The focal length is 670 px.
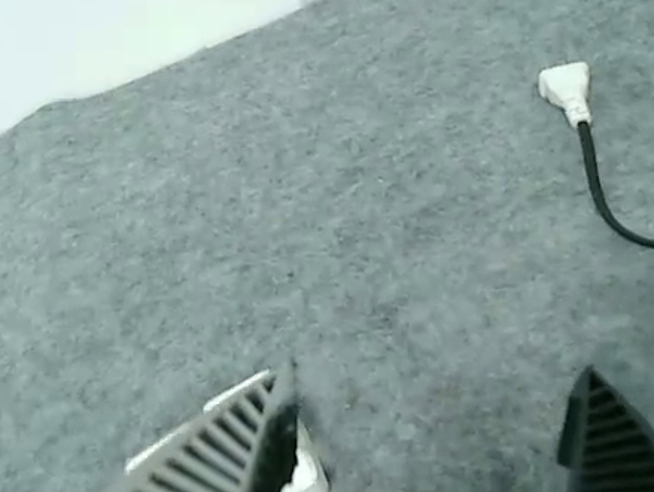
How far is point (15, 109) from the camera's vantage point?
450mm

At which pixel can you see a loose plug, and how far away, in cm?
(565,87), 30.0 cm

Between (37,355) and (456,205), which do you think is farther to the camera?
(37,355)

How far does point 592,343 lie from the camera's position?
22.9cm

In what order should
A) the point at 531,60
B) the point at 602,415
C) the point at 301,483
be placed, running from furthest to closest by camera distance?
the point at 531,60 → the point at 301,483 → the point at 602,415

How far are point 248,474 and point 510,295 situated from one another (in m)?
0.179

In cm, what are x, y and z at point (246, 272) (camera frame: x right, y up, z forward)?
(-3.8, -1.2, 32.1)

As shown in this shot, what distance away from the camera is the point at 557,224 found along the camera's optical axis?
265 mm

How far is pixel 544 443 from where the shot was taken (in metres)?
0.216

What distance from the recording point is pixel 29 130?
479 millimetres

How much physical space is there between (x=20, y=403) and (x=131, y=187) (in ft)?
0.434

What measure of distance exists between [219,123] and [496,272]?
20.7 cm

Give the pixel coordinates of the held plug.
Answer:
(300, 482)

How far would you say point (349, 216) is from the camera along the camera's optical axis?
315 millimetres

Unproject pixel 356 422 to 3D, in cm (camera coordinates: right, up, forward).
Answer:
(1.1, -6.6, 24.9)

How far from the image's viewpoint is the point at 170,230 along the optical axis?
14.23 inches

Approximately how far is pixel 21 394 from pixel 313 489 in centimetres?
17.6

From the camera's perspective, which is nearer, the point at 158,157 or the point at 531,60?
the point at 531,60

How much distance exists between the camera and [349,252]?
0.989ft
